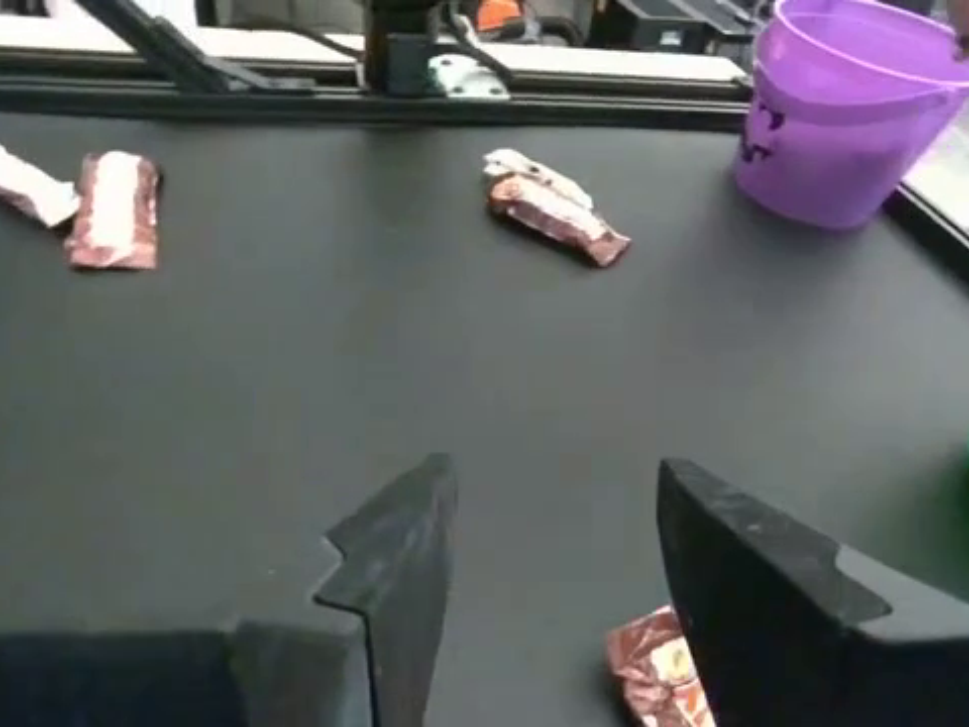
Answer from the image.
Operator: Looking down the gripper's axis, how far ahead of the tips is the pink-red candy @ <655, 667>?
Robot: approx. 7.1 centimeters
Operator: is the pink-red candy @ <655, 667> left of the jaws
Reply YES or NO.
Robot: NO
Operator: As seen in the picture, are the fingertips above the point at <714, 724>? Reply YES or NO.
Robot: YES
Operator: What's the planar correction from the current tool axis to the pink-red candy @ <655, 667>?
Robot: 4.0 centimeters right / 11.2 centimeters down
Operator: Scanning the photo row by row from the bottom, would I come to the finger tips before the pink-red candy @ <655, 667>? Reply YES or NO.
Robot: NO
